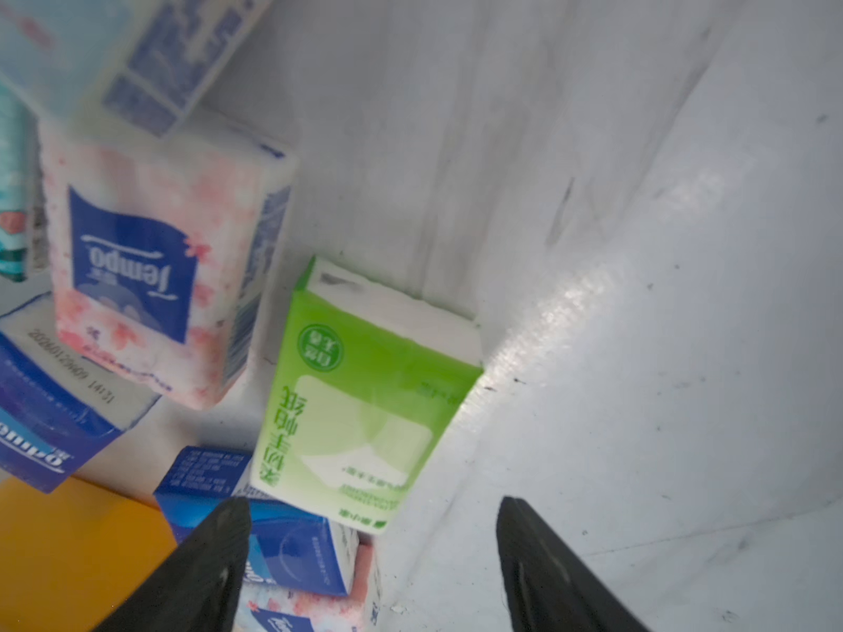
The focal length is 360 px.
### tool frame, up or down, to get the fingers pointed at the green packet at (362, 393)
up

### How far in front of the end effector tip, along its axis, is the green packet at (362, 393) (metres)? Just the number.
0.012

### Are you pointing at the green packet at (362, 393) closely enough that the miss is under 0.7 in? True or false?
False.

